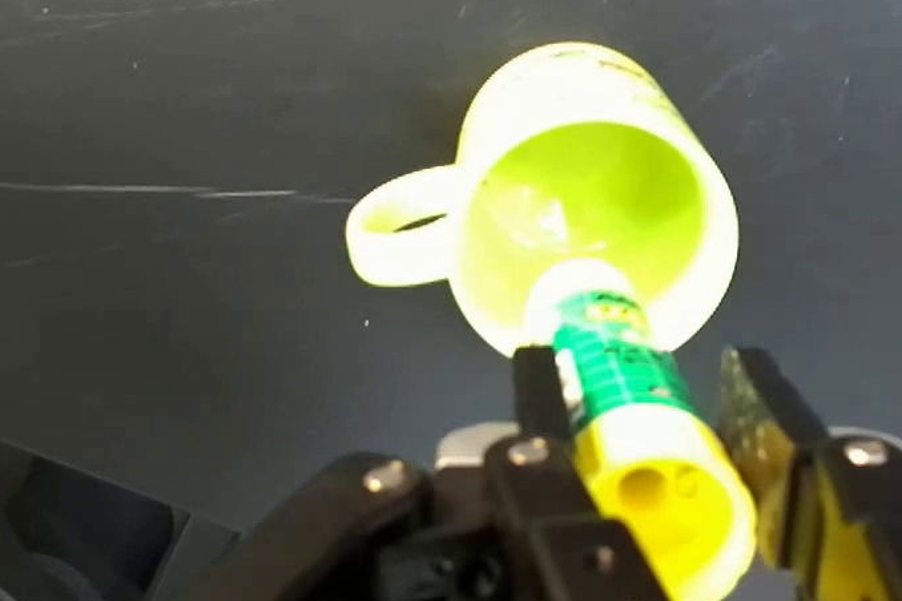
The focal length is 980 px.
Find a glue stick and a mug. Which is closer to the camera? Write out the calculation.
Glue stick: at (657, 474), depth ≈ 15.1 cm
Mug: at (580, 177), depth ≈ 37.6 cm
Compare the depths: 15.1 < 37.6
Closer: glue stick
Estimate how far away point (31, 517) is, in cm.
71.8
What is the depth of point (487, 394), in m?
0.42
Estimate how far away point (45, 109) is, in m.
0.37
